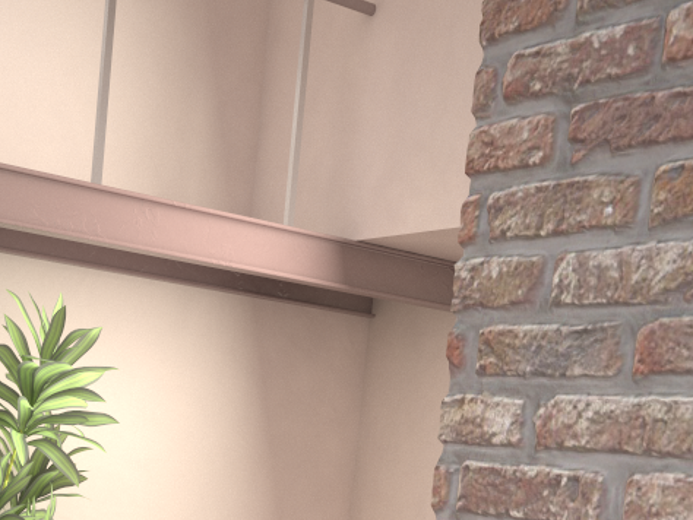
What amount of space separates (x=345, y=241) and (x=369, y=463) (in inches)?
52.2

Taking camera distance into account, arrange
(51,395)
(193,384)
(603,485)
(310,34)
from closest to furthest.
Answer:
(603,485)
(51,395)
(310,34)
(193,384)

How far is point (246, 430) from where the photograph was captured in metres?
6.18

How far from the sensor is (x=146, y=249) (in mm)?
5097

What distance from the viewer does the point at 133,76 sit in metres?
6.08

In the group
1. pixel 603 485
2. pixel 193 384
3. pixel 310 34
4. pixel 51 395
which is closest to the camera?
pixel 603 485

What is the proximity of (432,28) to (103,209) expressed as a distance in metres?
1.51

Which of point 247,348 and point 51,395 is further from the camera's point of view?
point 247,348

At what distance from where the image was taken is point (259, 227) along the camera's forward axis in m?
5.45

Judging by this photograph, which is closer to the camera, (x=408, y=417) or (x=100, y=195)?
(x=100, y=195)

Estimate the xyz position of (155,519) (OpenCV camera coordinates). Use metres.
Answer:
(-0.86, 1.15, 5.85)

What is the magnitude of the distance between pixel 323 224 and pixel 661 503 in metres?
4.63

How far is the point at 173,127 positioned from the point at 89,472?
160 centimetres

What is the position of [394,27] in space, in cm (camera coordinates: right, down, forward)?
(19, -91, 575)

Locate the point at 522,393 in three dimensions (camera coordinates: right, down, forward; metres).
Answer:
(0.20, 0.15, 1.51)

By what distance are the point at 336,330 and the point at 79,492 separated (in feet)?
5.15

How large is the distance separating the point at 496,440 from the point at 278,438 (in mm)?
4830

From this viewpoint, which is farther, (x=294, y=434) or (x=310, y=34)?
(x=294, y=434)

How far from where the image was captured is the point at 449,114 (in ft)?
17.6

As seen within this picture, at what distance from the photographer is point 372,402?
21.4 ft

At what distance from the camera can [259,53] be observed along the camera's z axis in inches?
255

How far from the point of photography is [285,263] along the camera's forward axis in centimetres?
552

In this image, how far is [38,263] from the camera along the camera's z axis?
5617 millimetres
